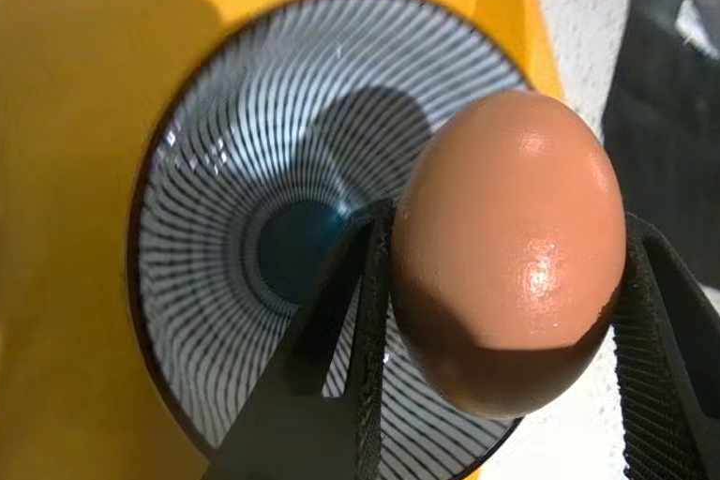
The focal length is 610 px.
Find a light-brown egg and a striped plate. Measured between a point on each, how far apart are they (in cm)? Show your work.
Light-brown egg: pixel (509, 217), depth ≈ 10.0 cm
Striped plate: pixel (309, 110), depth ≈ 16.4 cm
Offset in the image plane ≈ 5.8 cm
Depth offset = 16.4 − 10.0 = 6.4 cm
Distance = √(offset in the image plane² + depth offset²) = √(5.8² + 6.4²) = 8.6 cm
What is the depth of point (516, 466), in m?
0.242
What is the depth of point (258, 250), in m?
0.163
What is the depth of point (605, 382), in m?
0.278
